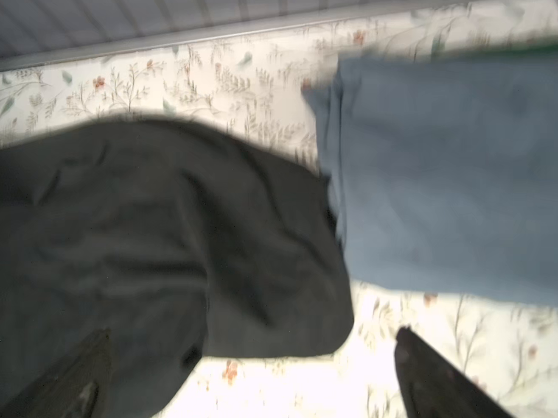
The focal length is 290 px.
Projected onto the approach axis, the distance from the fingertips to the cloth located at (148, 229) comes to 21.6 cm.
The lateral correction needed for the cloth located at (148, 229) is to the left.
